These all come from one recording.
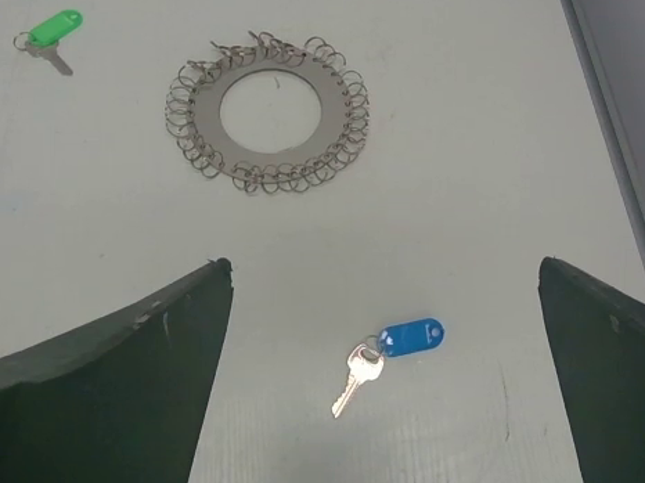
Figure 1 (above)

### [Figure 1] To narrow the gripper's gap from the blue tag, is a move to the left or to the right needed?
right

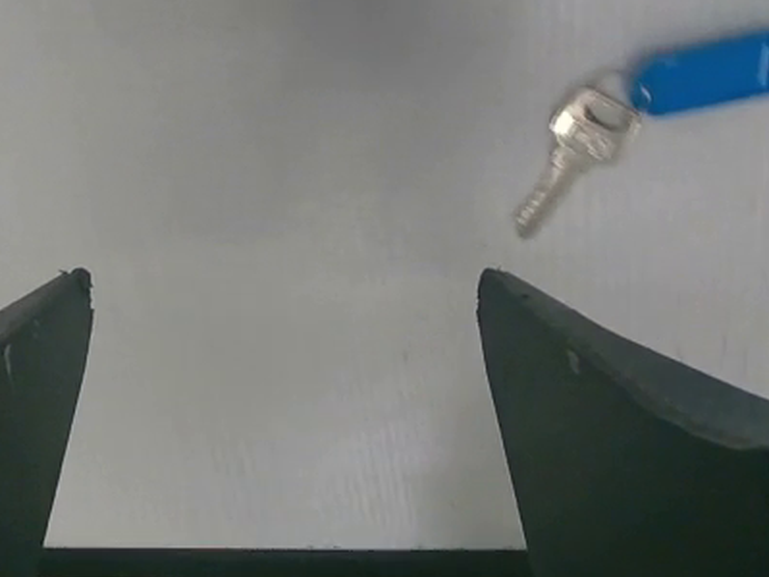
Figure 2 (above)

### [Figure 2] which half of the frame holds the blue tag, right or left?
right

